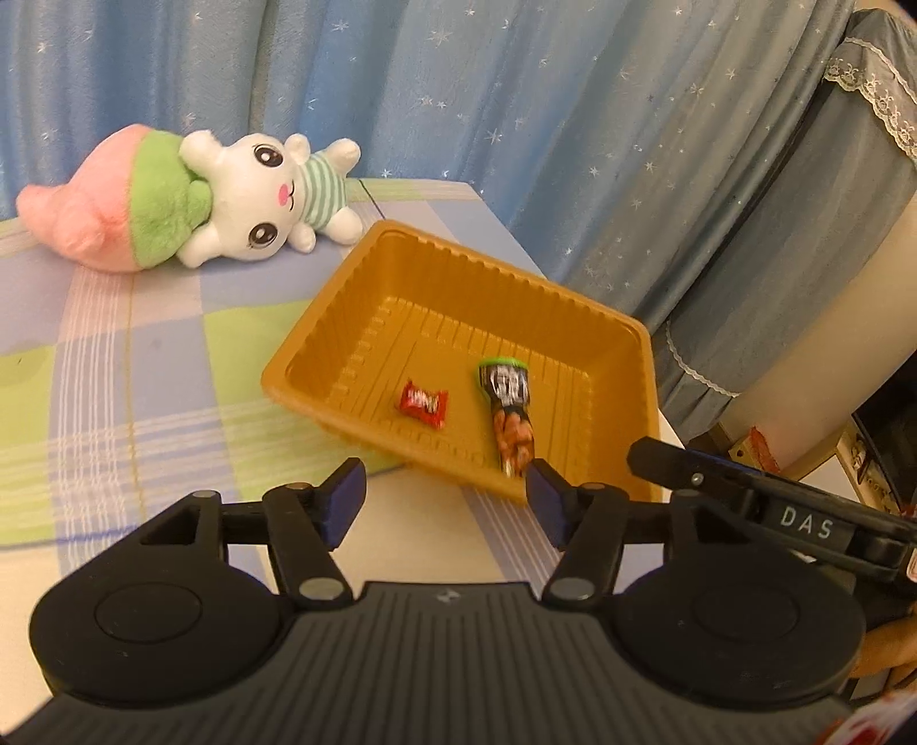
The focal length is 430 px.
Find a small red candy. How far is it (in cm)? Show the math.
Position in the image: (422, 403)
Edge pixels: (399, 397), (446, 412)
Span in pixels = sqrt((446 - 399)^2 + (412 - 397)^2) = 49 px
Actual span: about 3.7 cm
Distance from the camera = focal length * actual span / span in pixels = 430 * 3.7 / 49 = 32.5 cm
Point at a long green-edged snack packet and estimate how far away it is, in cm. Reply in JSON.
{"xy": [509, 412], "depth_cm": 32.4}
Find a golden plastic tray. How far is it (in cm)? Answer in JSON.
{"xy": [400, 269], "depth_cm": 38.6}
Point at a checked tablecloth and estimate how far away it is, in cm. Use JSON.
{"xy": [114, 355], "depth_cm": 27.4}
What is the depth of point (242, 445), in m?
0.271
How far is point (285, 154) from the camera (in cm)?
34.8
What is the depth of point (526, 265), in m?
0.517
